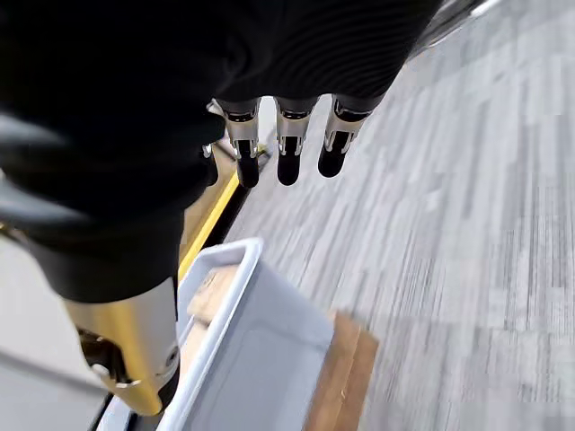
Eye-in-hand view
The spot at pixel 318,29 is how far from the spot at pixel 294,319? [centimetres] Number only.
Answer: 43.7
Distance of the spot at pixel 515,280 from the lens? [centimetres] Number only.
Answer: 49.6
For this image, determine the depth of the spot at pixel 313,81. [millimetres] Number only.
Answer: 81
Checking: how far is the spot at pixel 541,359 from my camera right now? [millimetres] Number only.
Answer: 412
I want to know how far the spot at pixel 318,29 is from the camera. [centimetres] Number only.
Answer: 6.3
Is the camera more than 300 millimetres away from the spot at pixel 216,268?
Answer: yes
